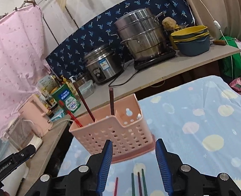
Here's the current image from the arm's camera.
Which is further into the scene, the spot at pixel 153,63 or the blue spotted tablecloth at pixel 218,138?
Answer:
The spot at pixel 153,63
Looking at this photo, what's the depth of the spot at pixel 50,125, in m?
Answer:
0.767 m
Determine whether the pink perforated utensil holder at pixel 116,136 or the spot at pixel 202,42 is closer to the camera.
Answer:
The pink perforated utensil holder at pixel 116,136
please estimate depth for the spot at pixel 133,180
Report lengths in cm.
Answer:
27.1 cm
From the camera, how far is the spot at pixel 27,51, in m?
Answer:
0.955 m
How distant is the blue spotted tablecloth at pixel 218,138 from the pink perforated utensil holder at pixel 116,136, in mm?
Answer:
251 mm
